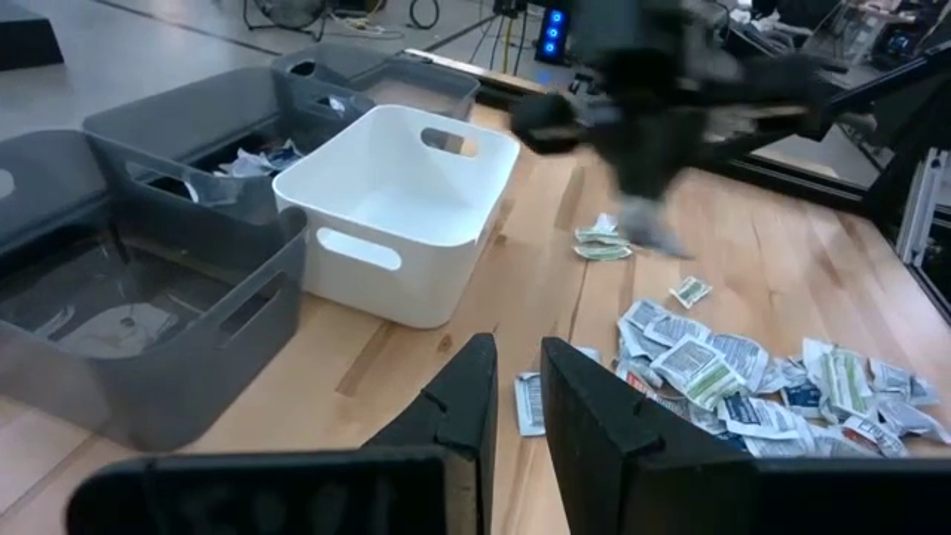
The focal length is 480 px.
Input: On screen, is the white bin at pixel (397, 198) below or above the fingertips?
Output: The white bin at pixel (397, 198) appears above the fingertips in the 2D image.
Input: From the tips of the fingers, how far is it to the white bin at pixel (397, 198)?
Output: 39.6 centimetres from the fingertips.
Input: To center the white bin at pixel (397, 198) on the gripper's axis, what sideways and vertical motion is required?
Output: Move 9.4 centimetres to the left and 4.0 centimetres down.
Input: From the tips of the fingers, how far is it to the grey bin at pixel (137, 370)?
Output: 19.0 centimetres from the fingertips.
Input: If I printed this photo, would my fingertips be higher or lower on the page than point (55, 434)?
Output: The fingertips are higher in the photo.
